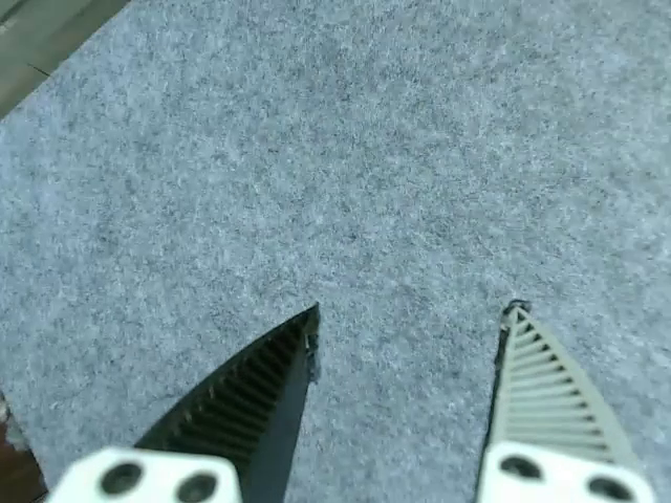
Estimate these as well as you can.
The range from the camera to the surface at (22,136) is 22 cm.
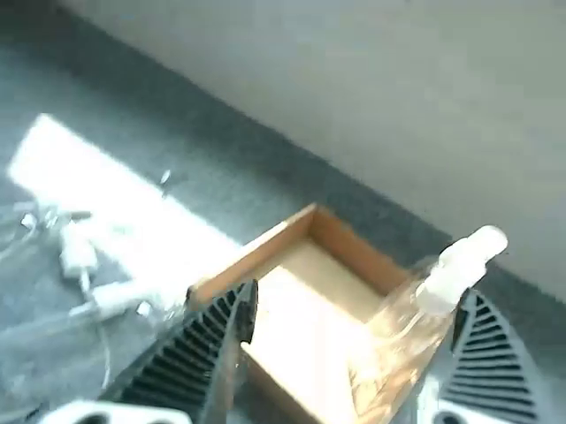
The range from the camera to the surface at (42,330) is 27 cm.
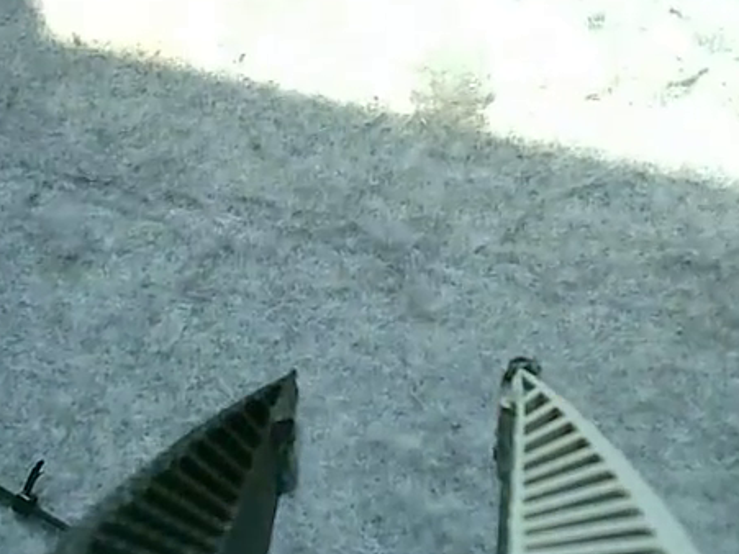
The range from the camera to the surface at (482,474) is 19 cm.
